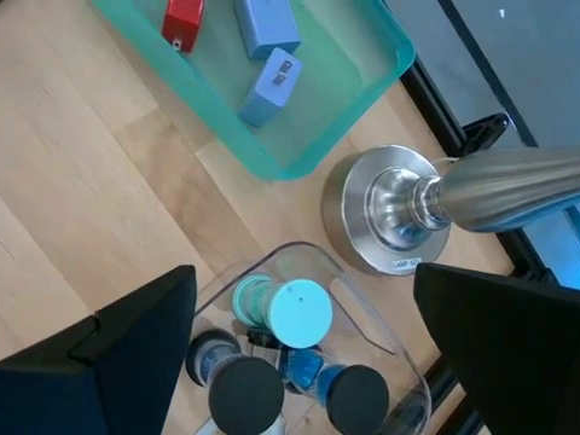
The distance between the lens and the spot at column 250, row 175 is 35.6 centimeters.
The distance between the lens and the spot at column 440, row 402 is 40.2 centimeters.
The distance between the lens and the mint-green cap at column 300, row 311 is 25.3 centimeters.
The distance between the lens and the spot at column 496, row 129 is 43.1 centimeters.
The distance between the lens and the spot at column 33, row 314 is 27.9 centimeters.
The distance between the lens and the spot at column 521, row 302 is 7.2 centimeters.
